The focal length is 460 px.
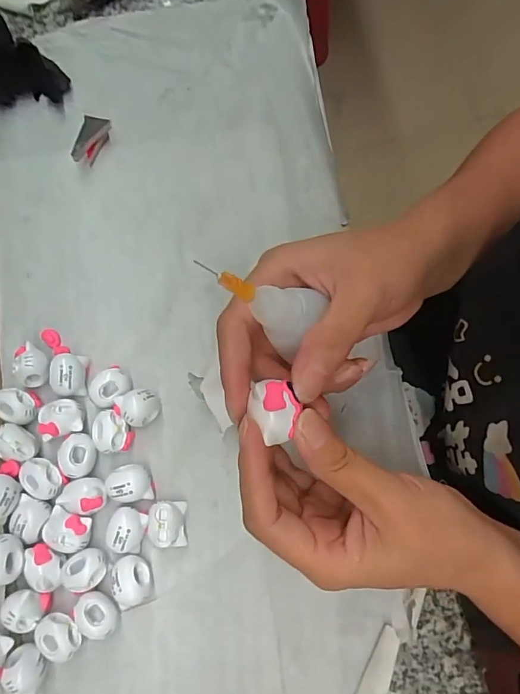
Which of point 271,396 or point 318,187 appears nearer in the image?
point 271,396

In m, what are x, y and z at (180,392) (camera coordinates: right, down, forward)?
(-0.049, 0.029, 0.277)

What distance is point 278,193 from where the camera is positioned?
315 mm

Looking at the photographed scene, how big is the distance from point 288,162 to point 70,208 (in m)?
0.15

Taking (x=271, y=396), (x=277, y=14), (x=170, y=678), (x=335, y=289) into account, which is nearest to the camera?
(x=271, y=396)

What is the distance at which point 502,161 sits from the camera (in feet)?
0.92

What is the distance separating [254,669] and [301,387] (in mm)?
166

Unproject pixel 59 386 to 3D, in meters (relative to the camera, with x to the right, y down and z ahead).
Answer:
(-0.119, 0.024, 0.266)

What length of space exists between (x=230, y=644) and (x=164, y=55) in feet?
1.30

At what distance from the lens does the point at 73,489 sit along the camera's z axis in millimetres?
246

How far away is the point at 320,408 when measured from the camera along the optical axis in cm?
18.7

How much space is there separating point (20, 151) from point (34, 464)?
23.1 centimetres

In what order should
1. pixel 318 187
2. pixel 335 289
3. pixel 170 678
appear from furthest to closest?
pixel 318 187 → pixel 170 678 → pixel 335 289

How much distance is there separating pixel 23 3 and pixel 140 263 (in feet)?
0.79

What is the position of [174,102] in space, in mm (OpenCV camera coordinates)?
(-62, -173, 348)

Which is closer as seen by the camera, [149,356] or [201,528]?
[201,528]

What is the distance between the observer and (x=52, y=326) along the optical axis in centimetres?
29.2

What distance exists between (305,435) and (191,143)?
24.8cm

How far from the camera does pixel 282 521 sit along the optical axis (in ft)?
0.55

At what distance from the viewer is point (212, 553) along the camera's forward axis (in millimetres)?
246

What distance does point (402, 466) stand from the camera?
0.26 m

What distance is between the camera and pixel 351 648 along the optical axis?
22.9 cm

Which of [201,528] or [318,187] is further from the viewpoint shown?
[318,187]
